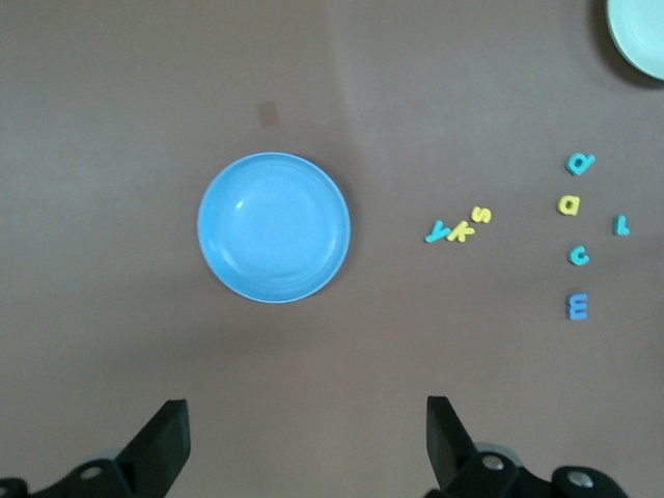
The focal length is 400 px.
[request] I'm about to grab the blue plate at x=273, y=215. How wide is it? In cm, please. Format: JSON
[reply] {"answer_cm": 19.7}
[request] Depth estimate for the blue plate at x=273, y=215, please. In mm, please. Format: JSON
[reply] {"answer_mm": 538}
